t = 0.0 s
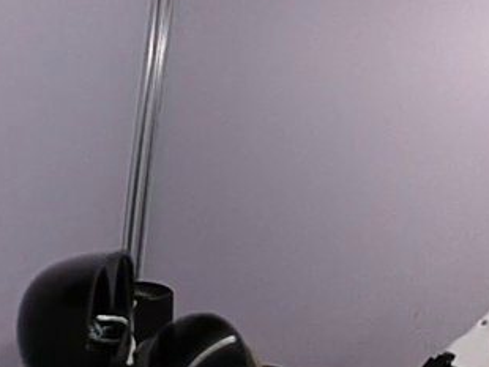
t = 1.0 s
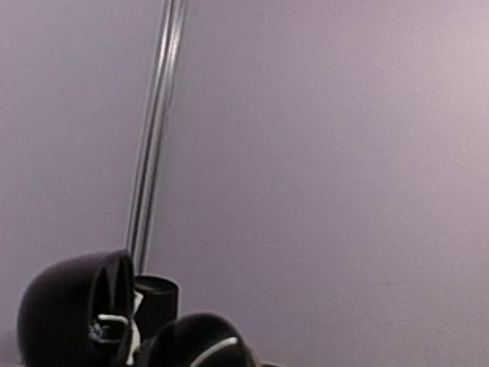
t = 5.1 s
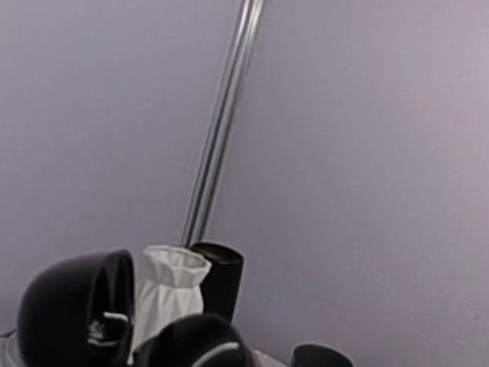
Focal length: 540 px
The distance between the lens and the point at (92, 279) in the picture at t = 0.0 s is 2.8 inches.
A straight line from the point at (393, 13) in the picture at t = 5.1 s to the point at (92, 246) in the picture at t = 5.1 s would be 24.5 inches long.
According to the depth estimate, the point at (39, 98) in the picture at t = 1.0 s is 29.5 inches from the camera.
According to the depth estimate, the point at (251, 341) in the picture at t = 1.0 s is 36.7 inches from the camera.
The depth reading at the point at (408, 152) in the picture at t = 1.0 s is 32.6 inches.
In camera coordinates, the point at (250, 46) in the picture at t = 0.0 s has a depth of 36.5 inches.
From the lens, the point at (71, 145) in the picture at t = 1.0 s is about 32.7 inches away.
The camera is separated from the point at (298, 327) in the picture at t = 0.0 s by 35.3 inches.
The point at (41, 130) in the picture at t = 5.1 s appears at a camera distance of 26.5 inches.
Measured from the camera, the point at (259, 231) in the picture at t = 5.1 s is 38.5 inches away.
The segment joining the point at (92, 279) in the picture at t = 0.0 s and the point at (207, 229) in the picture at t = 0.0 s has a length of 35.5 inches.
